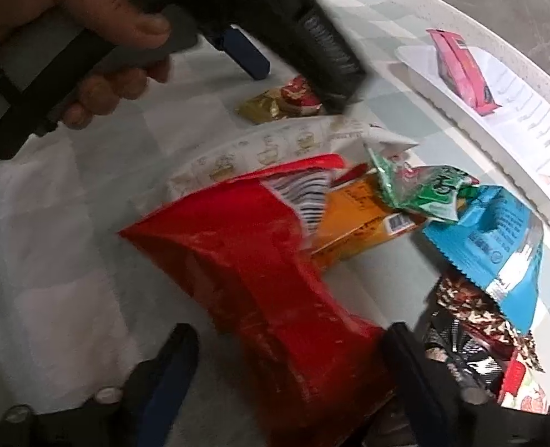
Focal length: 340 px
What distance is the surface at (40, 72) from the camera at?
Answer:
96 millimetres.
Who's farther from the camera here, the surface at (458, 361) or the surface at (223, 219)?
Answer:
The surface at (458, 361).
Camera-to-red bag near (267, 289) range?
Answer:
97 millimetres.
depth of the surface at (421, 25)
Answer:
401 millimetres.
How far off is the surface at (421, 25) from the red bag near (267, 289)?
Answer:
484 millimetres.
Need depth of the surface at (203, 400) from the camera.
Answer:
122 millimetres.
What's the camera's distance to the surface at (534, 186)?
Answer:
206 millimetres.
